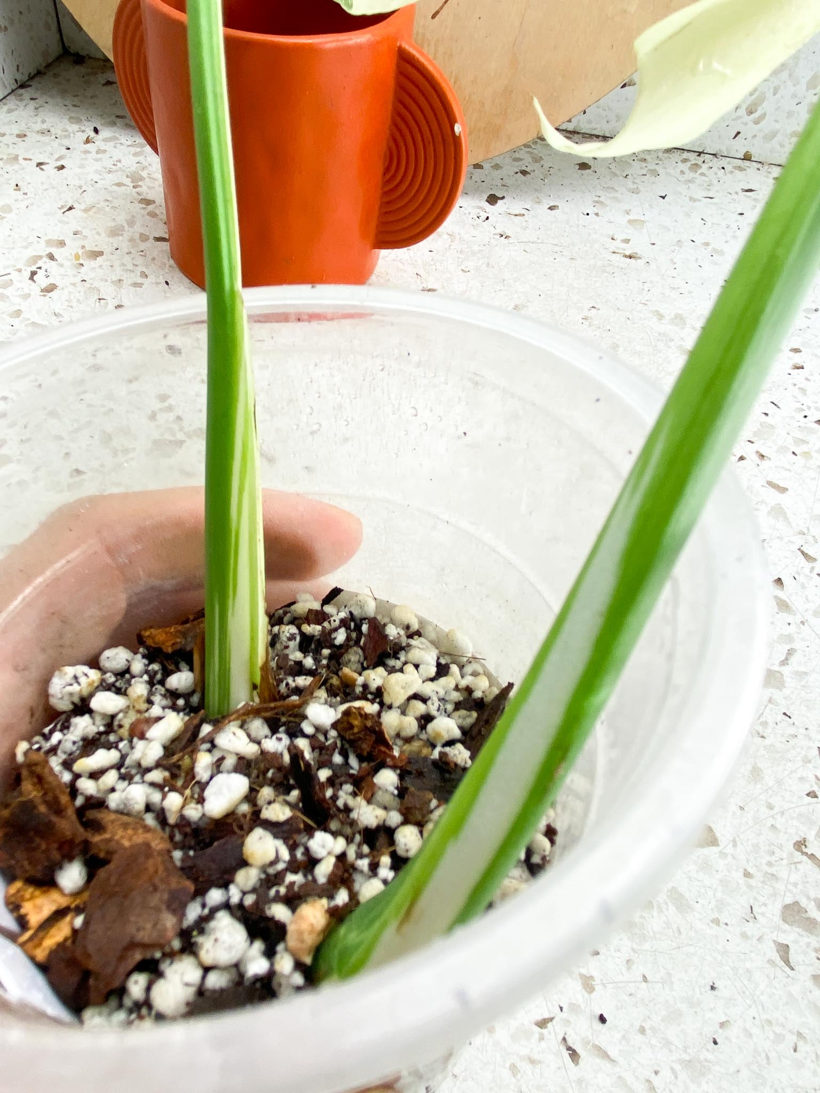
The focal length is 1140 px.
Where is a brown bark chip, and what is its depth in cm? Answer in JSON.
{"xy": [129, 916], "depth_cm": 18.7}
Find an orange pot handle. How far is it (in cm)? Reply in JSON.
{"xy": [421, 154], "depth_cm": 31.3}
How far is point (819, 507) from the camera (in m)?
0.314
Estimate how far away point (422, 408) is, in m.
0.242
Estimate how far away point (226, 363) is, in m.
0.186
